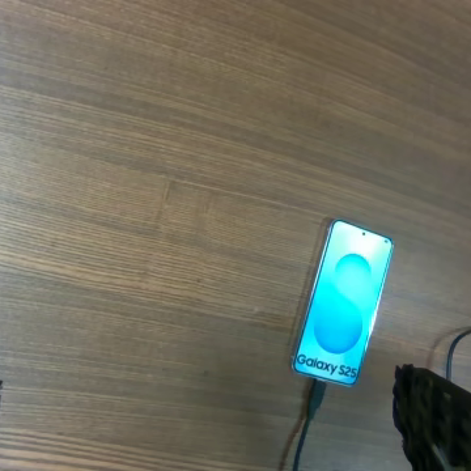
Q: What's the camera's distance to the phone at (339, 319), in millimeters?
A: 394 millimeters from the camera.
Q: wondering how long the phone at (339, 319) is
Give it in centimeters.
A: It comes to about 14.6 centimeters.
